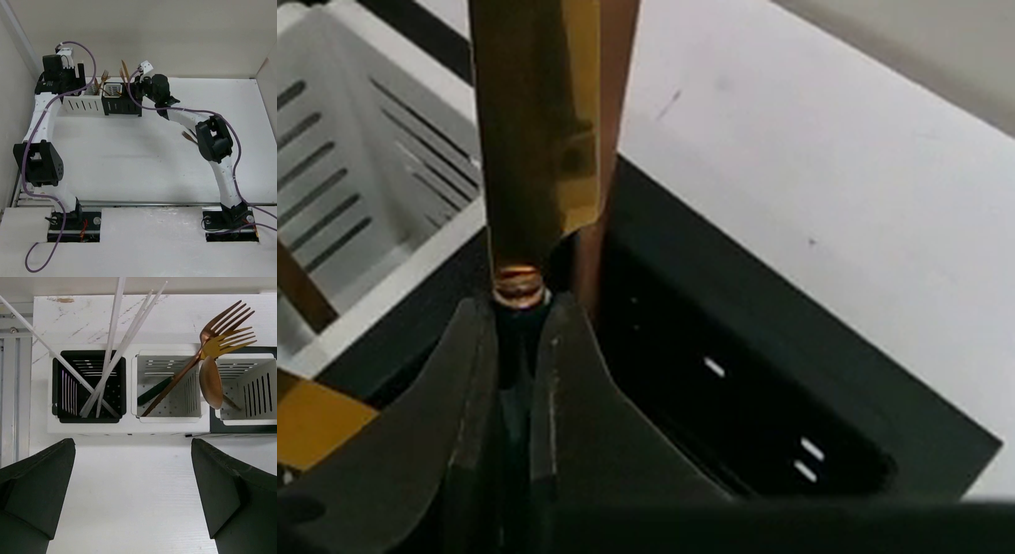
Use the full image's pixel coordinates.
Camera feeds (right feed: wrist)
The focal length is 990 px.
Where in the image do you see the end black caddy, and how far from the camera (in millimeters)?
(861,420), 175 millimeters

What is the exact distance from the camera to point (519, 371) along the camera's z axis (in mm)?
114

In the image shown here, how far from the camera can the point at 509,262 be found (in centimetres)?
12.8

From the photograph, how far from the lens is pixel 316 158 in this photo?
0.261 m

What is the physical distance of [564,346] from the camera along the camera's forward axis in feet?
0.395

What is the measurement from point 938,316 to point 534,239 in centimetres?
23.0

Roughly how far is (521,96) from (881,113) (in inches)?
11.00

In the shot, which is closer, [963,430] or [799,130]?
[963,430]

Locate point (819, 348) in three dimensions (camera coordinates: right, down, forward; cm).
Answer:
(3.1, 1.3, 18.2)

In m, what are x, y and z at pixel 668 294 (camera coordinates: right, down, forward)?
(0.004, 0.003, 0.190)

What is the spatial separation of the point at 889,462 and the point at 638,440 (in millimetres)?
91

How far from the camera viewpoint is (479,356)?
0.378 feet

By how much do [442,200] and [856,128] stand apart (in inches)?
6.72

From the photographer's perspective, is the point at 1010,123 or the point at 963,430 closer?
the point at 963,430

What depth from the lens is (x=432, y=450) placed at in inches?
3.48

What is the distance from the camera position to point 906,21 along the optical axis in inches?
14.49

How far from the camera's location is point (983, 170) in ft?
1.166

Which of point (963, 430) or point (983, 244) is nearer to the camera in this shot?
point (963, 430)
